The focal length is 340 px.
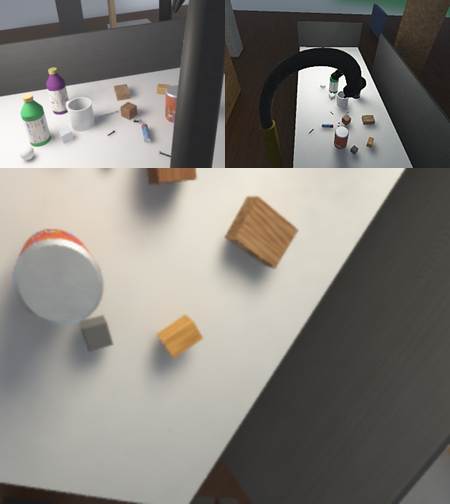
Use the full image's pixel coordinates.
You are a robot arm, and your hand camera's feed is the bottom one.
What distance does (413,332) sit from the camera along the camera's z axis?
683mm

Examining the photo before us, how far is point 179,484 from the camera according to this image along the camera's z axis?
577mm

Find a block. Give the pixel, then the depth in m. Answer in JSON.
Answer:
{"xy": [179, 336], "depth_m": 0.444}

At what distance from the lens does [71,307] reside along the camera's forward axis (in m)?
0.30

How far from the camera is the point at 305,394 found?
2.651ft

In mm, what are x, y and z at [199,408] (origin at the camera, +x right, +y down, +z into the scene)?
(-41, 117, 537)

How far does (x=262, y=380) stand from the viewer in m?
0.57

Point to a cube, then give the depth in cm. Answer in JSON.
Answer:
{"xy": [95, 333], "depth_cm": 39.5}

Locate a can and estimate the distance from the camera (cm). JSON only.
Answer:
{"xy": [57, 278], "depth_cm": 28.6}

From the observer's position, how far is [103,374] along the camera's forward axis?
447 millimetres

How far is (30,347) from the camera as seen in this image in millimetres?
394

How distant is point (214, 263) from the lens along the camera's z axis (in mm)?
466
